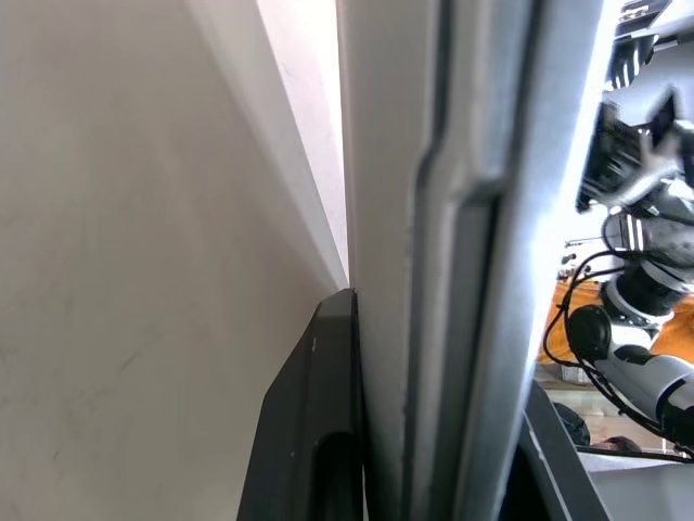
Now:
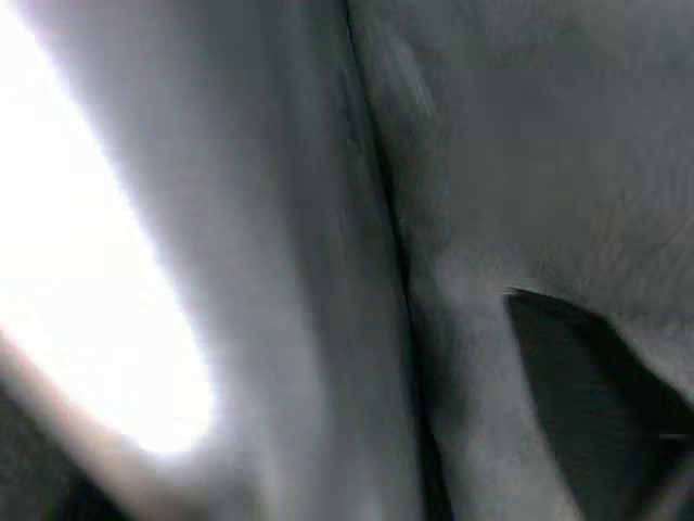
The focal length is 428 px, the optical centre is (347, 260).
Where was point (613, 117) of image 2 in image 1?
out of view
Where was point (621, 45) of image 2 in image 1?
out of view
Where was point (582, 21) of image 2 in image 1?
out of view
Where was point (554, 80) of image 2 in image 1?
out of view
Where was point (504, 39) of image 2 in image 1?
out of view
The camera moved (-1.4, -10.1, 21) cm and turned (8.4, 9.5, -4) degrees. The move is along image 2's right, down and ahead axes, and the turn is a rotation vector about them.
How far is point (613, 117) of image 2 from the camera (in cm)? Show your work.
Match in image 1: out of view, so can't triangulate
Depth by eye ≈ 8.9 cm
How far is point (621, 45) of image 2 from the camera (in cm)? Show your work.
Match in image 1: out of view, so can't triangulate
Depth by eye ≈ 8.6 cm
